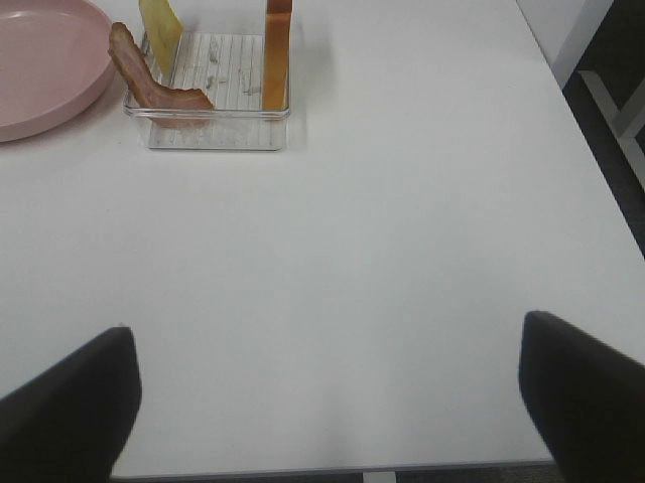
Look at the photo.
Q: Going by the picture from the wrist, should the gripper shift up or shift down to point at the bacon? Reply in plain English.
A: In the wrist camera image, pointing straight at the bacon requires the gripper to move up.
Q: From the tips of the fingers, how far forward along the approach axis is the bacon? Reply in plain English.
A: The forward offset of the bacon from the gripper's fingertips along the gripper's axis is 34.3 cm.
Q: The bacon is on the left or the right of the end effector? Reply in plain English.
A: To reach the bacon, the hand has to go left.
